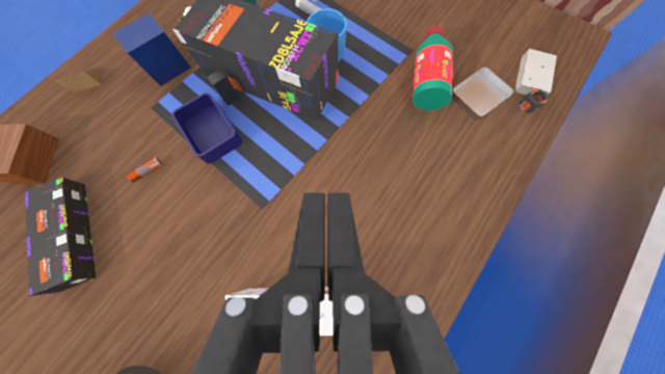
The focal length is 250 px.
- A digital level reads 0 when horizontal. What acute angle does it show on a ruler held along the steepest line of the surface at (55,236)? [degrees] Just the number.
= 0
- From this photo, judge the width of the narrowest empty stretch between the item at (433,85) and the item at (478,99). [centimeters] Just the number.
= 1.3
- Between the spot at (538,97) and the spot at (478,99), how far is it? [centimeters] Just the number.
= 9.1
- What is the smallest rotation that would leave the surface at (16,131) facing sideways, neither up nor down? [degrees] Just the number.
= 90
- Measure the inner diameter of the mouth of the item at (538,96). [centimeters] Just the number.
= 2.0
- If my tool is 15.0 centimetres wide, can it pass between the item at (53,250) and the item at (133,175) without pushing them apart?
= no
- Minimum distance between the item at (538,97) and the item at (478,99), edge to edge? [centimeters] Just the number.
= 1.9
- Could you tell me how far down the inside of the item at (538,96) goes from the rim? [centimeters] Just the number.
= 1.8
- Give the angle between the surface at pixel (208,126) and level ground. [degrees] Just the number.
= 0
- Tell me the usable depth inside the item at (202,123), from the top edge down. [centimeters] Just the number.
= 2.7
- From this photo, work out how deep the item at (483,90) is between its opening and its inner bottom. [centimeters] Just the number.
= 1.2
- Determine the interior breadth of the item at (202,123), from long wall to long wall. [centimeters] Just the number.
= 6.2
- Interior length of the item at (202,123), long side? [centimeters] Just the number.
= 9.1
